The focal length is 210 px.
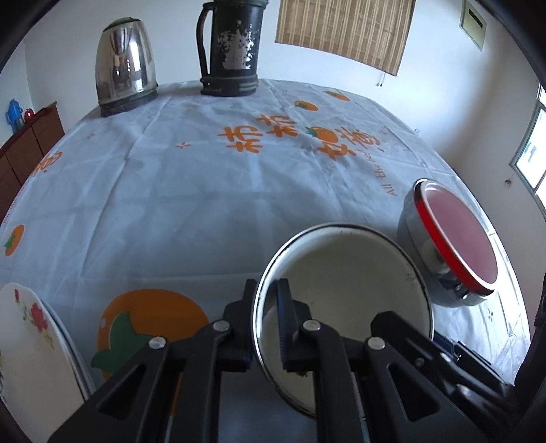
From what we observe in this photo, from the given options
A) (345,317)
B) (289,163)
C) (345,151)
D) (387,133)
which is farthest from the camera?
(387,133)

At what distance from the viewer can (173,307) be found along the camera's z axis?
0.12 metres

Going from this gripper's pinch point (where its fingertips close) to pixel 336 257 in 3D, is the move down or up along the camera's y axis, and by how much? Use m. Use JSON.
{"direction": "up", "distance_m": 0.019}

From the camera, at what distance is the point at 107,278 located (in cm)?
12.6

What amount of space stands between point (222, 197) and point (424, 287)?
179mm

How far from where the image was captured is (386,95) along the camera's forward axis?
1.47 metres

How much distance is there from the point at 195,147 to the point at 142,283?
0.18 m

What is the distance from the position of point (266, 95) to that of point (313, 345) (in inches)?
19.34

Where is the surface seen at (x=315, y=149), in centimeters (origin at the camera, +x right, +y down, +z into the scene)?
(6.6, -11.3, 26.3)

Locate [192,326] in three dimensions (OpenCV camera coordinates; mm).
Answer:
(-48, 60, 119)

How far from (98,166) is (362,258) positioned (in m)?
0.32

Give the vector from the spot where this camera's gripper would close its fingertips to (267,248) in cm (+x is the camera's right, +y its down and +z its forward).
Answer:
(0.1, -2.2, 3.1)

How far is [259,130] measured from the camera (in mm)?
281

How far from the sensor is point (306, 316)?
89mm

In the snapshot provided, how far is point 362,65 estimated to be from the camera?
1244mm

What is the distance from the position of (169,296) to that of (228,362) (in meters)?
0.08

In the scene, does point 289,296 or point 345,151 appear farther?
point 345,151

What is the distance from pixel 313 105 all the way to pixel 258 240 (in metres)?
0.39

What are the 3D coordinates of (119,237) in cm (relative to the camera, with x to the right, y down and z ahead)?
(-12.9, 0.4, 15.0)

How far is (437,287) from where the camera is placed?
0.11m

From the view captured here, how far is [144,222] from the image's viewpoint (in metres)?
0.16

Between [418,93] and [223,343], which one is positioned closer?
[223,343]

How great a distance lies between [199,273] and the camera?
0.14 meters

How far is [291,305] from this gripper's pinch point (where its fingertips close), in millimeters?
39

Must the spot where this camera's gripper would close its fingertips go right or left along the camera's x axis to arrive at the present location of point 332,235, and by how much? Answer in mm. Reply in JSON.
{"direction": "right", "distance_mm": 39}

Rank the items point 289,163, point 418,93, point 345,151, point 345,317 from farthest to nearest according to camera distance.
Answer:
1. point 418,93
2. point 345,151
3. point 289,163
4. point 345,317

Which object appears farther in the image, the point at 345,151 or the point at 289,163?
the point at 345,151
